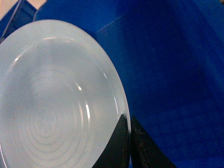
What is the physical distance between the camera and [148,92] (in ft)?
1.033

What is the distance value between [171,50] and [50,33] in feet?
0.876

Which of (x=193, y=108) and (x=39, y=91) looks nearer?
(x=39, y=91)

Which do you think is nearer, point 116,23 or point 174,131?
point 174,131

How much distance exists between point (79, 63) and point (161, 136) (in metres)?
0.229

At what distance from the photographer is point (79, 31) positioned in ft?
0.355

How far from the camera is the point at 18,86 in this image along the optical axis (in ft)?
0.494

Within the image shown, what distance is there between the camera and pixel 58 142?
0.424 feet

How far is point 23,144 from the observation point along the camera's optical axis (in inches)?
5.64

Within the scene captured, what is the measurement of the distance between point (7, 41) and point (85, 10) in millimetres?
312

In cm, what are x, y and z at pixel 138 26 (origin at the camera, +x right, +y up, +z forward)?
(6.5, 16.9, 38.1)

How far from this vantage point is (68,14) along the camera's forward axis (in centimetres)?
39.0

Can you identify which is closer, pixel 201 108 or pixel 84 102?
pixel 84 102

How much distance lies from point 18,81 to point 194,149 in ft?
0.940

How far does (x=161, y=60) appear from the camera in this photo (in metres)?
0.321

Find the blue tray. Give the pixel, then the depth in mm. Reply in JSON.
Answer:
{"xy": [161, 70], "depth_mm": 315}

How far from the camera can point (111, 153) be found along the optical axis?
65 mm

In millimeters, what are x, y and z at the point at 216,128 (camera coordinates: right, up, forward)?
(175, -70, 237)
